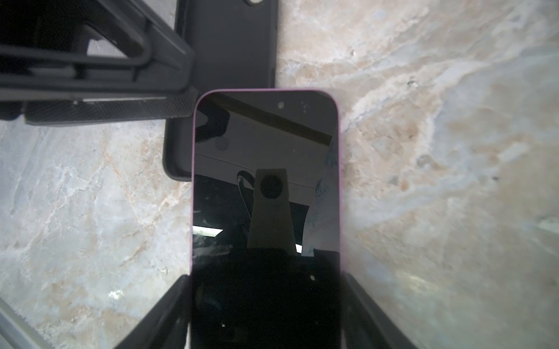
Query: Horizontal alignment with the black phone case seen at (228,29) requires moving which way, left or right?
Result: left
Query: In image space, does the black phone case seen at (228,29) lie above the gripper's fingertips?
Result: yes
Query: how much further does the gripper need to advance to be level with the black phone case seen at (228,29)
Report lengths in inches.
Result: 3.8 in
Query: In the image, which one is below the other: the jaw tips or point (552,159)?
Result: the jaw tips
